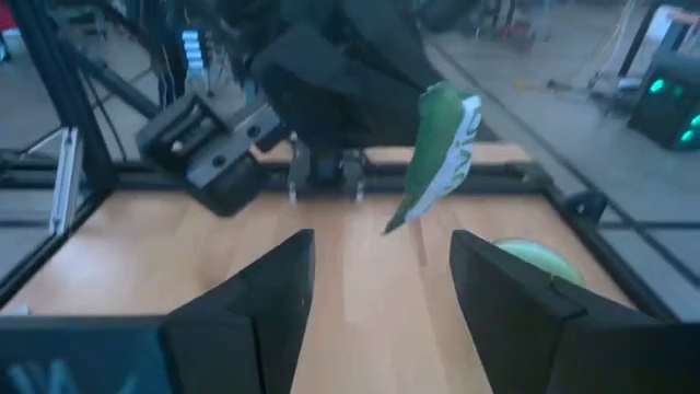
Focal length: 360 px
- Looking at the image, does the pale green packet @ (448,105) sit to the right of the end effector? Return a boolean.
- true
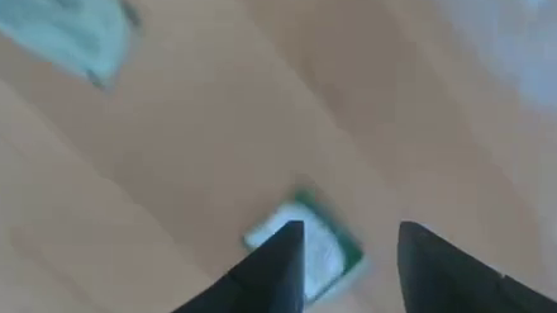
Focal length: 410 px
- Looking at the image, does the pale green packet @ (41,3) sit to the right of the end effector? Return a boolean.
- false
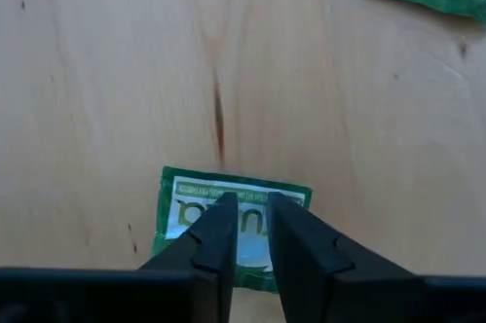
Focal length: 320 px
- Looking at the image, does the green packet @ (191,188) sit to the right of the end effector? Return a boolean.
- false
